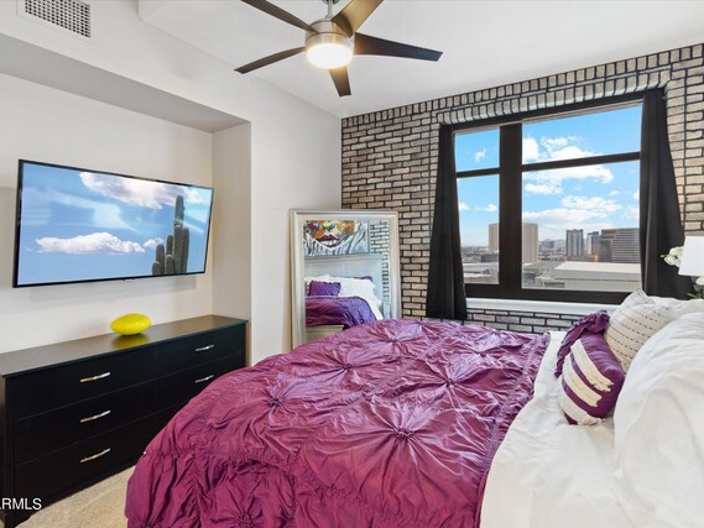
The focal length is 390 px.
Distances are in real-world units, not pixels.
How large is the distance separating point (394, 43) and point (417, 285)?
231 centimetres

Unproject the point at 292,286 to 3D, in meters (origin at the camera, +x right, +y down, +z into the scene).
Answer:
(-0.53, 0.20, 3.46)

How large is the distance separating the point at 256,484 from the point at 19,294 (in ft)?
6.77

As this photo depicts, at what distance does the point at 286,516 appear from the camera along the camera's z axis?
1.07 metres

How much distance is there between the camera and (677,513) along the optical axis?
78 centimetres

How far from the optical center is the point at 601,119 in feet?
10.5

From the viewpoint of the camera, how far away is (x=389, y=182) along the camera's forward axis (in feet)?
13.1

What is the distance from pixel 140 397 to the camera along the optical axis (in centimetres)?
234

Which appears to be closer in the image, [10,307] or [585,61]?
[10,307]

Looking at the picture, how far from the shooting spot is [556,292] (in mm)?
3375

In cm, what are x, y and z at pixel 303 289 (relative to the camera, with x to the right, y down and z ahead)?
(-43, 23, 347)

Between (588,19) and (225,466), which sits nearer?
(225,466)

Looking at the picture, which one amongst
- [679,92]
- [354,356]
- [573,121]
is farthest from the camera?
[573,121]

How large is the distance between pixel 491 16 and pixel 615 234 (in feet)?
6.38

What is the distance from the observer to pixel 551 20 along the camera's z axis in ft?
7.89

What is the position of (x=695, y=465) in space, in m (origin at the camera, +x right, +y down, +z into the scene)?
(0.70, 0.41, 0.80)

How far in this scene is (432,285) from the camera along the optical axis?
3.70 metres

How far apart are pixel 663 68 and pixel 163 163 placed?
371cm

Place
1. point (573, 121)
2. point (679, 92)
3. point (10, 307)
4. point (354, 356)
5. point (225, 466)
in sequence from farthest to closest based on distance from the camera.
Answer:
1. point (573, 121)
2. point (679, 92)
3. point (10, 307)
4. point (354, 356)
5. point (225, 466)

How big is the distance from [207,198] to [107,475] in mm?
1891

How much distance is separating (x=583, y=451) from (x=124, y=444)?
236 centimetres

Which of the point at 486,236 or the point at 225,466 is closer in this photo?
the point at 225,466

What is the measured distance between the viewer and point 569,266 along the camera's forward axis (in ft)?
11.0
